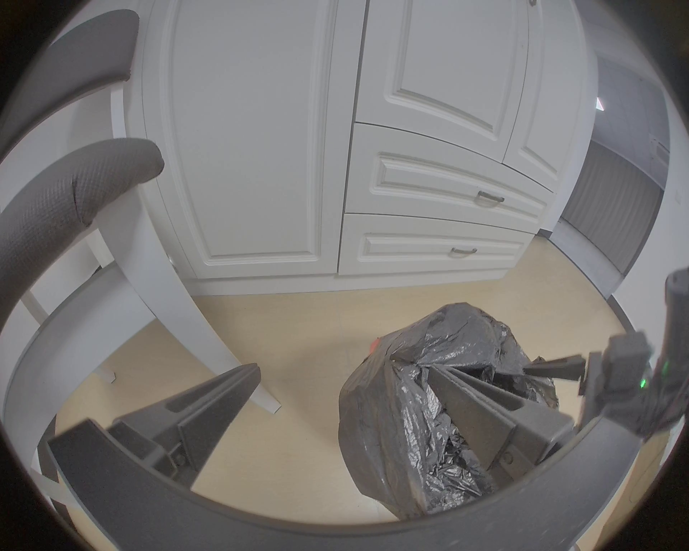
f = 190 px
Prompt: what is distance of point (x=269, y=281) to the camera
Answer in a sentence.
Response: The image puts point (x=269, y=281) at a depth of 19.8 inches.

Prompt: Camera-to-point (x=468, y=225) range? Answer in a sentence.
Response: The distance from the camera to point (x=468, y=225) comes out to 18.3 inches.

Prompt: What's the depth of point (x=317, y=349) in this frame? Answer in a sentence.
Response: The camera sees point (x=317, y=349) at a depth of 17.1 inches.

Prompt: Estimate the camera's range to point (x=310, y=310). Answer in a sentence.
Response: The distance from the camera to point (x=310, y=310) is 20.4 inches.

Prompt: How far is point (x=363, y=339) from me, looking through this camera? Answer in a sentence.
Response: Looking through the camera, point (x=363, y=339) is about 18.4 inches away.

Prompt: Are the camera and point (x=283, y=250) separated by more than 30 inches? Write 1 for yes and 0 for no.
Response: 0

